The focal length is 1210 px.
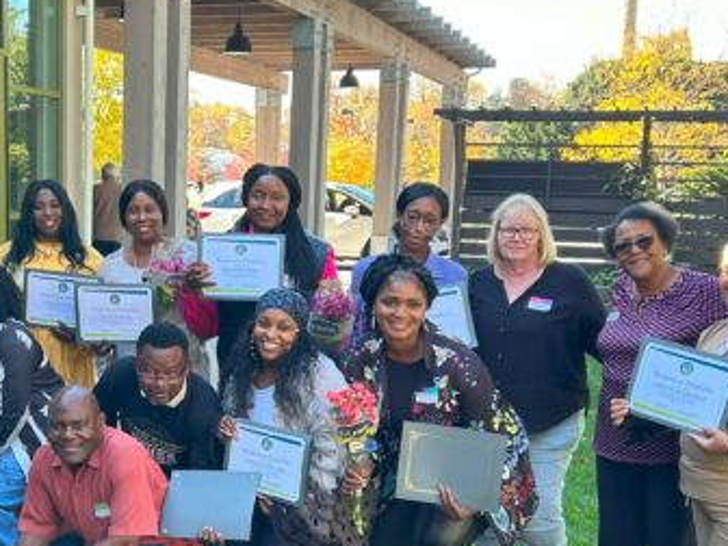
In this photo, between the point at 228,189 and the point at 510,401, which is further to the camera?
the point at 228,189

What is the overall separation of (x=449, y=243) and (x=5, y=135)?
8548 millimetres

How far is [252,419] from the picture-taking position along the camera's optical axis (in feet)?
15.2

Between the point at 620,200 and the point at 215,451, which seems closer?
the point at 215,451

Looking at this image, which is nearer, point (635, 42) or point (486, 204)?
point (486, 204)

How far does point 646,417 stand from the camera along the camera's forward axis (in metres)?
4.29

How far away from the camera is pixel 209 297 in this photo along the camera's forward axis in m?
5.52

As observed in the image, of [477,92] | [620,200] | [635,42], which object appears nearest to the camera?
[620,200]

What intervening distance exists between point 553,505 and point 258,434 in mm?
1312

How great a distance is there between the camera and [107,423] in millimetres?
4889

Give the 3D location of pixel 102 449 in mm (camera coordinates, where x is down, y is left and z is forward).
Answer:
(645, 953, 4334)

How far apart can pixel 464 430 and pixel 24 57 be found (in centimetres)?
677

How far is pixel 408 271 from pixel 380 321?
0.21 m

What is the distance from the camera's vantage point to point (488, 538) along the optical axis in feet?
17.6

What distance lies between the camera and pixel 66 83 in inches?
408

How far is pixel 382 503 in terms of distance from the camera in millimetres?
4741

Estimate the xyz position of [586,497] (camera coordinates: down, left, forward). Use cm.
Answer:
(134, -131, 737)

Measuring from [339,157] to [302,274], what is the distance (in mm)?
31359

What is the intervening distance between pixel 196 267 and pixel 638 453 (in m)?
2.06

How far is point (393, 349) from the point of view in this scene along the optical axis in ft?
15.2

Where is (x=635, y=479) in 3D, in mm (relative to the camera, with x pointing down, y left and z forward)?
(784, -1012, 4694)

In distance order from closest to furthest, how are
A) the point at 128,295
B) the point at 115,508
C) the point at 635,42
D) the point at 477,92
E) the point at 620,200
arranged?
the point at 115,508 → the point at 128,295 → the point at 620,200 → the point at 635,42 → the point at 477,92

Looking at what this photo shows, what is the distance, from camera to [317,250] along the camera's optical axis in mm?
5757
